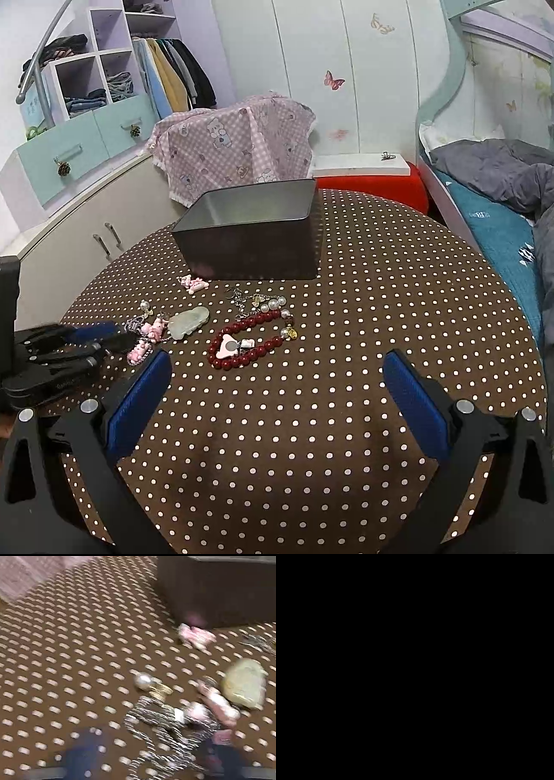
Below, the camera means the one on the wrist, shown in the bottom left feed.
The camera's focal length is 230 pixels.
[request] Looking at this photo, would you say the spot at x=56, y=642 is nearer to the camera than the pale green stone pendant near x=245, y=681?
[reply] No.
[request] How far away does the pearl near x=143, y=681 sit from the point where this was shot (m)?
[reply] Roughly 0.15 m.
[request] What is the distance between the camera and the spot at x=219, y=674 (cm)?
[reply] Roughly 17 cm.
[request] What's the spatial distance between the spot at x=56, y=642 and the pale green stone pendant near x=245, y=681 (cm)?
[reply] Roughly 15 cm.
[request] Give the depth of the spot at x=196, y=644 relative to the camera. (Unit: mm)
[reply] Roughly 181 mm.
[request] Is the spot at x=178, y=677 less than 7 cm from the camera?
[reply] No.
